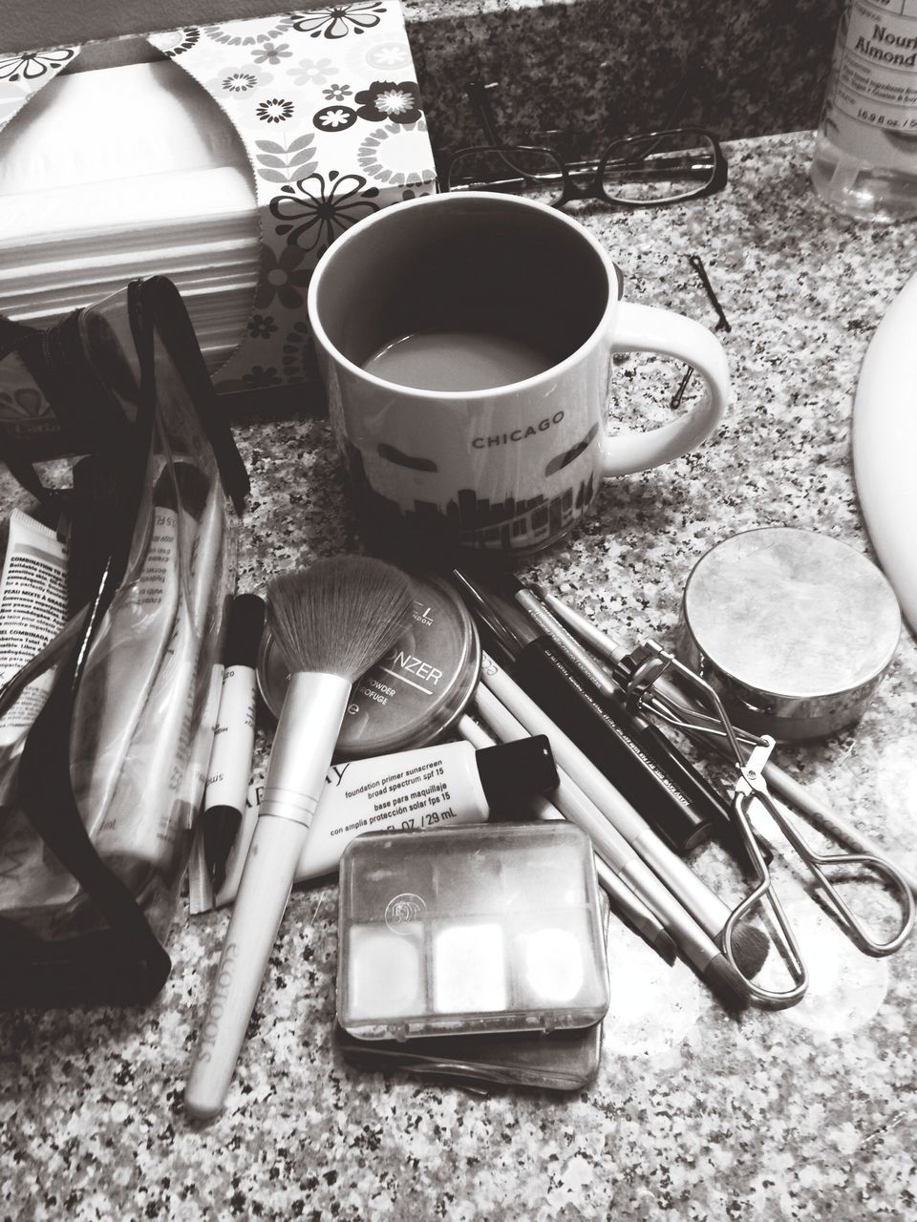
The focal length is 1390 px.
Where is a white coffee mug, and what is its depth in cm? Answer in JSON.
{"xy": [488, 368], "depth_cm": 46.9}
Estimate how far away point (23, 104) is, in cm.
49.5
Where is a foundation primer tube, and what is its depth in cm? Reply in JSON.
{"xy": [409, 798], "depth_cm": 40.4}
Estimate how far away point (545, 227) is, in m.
0.442
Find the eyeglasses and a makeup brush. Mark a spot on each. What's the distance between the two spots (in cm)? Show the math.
Eyeglasses: at (590, 179), depth ~ 56.7 cm
Makeup brush: at (302, 751), depth ~ 40.0 cm
Difference across the image ~ 23.8 cm
Depth difference = 56.7 - 40.0 = 16.7 cm
Total distance = sqrt(difference across the image**2 + depth difference**2) = sqrt(23.8**2 + 16.7**2) = 29.1 cm
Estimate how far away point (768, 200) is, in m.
0.562
